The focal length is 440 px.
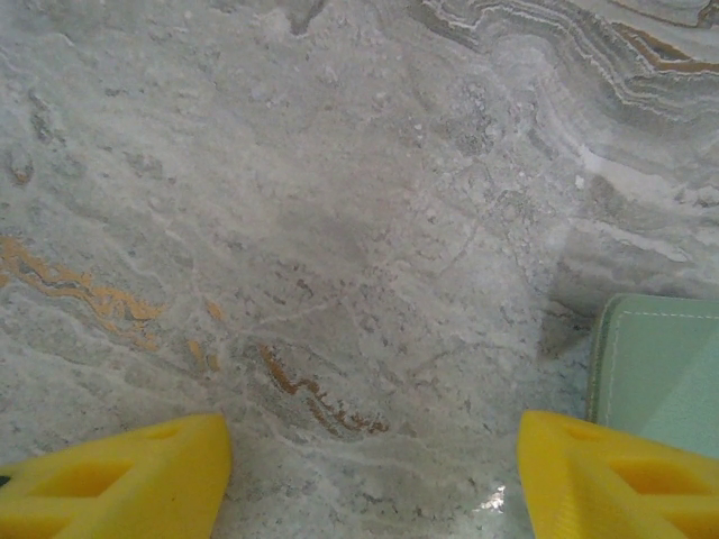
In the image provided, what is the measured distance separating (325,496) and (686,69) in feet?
0.440

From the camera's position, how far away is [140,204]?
9.0 centimetres

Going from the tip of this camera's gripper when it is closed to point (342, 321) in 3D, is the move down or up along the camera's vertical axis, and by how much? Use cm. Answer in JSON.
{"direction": "up", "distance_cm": 2.4}

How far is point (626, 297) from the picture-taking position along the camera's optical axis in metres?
0.099

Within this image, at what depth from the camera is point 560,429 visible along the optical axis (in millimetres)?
79

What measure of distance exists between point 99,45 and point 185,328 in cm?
6.0

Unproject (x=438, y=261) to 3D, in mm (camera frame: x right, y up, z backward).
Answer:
(17, 2, -100)

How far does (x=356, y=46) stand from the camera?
0.096 metres

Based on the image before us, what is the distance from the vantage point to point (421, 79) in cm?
9.9

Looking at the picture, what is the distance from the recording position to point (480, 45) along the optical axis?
10.0 centimetres

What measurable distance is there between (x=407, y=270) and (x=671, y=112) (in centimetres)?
7.8

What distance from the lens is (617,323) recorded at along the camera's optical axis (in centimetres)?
9.8

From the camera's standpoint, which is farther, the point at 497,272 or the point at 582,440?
the point at 497,272

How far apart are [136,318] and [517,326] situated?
8.4 cm

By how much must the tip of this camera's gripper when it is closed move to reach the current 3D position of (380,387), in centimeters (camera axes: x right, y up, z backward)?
(0.2, 0.9, -0.5)

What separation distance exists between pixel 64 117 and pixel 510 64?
0.097 m

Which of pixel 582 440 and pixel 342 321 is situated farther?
pixel 342 321

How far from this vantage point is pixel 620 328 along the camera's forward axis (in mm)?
98

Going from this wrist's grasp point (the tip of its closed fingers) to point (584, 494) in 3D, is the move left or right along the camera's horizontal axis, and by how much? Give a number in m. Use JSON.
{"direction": "right", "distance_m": 0.032}

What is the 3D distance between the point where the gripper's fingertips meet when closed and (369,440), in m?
0.006

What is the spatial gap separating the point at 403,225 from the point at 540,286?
1.41 inches

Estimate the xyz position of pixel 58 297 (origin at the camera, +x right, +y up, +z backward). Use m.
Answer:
(-0.062, -0.005, -0.088)

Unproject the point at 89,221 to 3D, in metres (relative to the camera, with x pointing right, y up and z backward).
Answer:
(-0.056, 0.010, -0.089)

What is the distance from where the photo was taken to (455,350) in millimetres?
100
